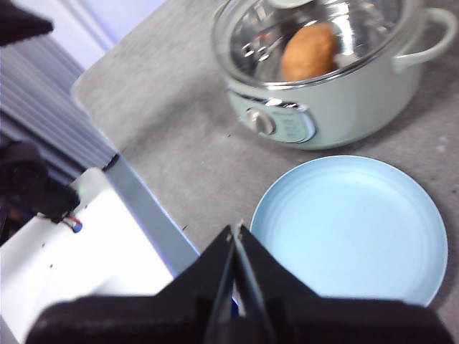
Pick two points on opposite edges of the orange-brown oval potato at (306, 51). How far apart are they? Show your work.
Actual size ≈ 6.4 cm
Endpoints: (283, 56), (335, 46)
Size in the image = √((335 - 283)² + (56 - 46)²) = 53 px
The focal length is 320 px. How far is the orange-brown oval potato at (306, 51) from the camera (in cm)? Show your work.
Distance = focal length × actual size / size in the image = 320 × 6.4 / 53 = 38.6 cm
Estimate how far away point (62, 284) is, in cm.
49.4
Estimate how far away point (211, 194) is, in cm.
46.5
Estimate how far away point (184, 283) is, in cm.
8.5
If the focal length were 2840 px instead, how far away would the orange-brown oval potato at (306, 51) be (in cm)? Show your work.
Distance = focal length × actual size / size in the image = 2840 × 6.4 / 53 = 342.9 cm
